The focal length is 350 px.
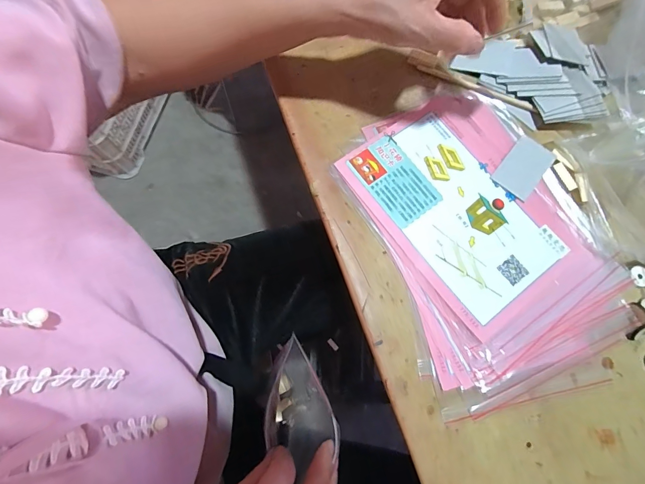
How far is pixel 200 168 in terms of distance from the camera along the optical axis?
1143 millimetres

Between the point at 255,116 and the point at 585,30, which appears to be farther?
the point at 255,116

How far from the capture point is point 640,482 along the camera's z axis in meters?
0.290

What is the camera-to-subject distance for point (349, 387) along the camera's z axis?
0.831 metres

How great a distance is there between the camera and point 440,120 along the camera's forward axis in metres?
0.362

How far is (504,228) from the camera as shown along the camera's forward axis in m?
0.335

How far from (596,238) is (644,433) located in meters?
0.171

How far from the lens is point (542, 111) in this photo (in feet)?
1.200

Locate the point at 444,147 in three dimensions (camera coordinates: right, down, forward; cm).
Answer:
(12.2, -9.5, 35.5)

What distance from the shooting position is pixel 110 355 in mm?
246

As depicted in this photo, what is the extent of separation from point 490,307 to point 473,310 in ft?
0.051

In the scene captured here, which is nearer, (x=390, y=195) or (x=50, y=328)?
(x=50, y=328)

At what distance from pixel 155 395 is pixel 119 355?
1.97 inches

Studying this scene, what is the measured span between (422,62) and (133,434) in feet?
1.407

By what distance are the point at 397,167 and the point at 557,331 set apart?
0.203 metres

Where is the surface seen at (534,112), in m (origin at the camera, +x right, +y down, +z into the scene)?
(0.221, -0.136, 0.370)

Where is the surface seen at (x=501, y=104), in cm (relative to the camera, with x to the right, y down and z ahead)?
(18.9, -14.6, 37.4)

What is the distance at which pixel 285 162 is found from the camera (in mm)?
1163

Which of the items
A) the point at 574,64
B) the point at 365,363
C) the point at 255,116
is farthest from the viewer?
the point at 255,116

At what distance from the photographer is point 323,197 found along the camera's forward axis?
33.3cm

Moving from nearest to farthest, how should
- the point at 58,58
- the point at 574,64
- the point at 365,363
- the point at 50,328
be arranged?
the point at 50,328, the point at 58,58, the point at 574,64, the point at 365,363

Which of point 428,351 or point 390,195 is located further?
point 390,195

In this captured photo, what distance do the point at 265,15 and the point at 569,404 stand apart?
16.11 inches
